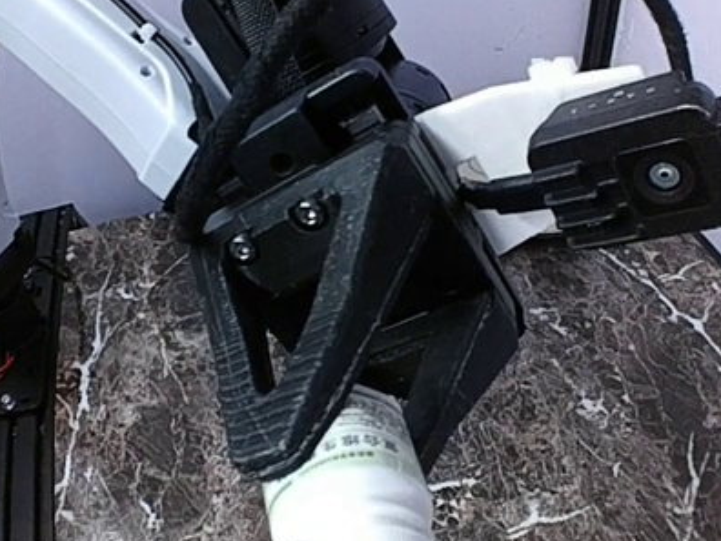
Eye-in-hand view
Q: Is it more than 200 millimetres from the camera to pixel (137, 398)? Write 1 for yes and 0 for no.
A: 1
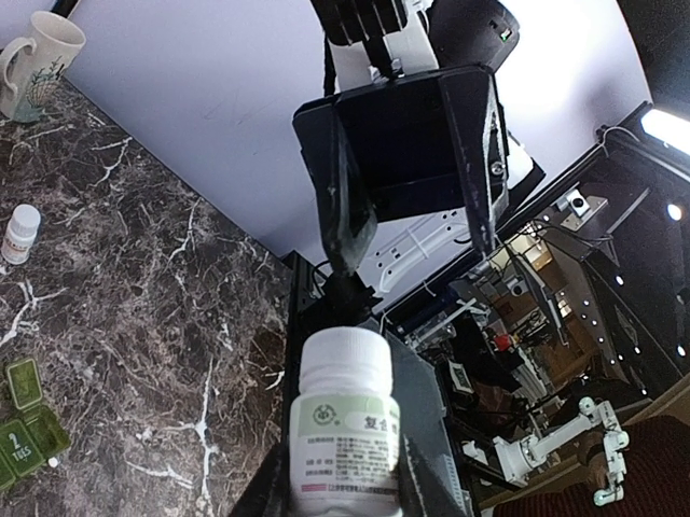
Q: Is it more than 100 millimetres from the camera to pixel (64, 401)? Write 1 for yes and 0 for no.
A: 1
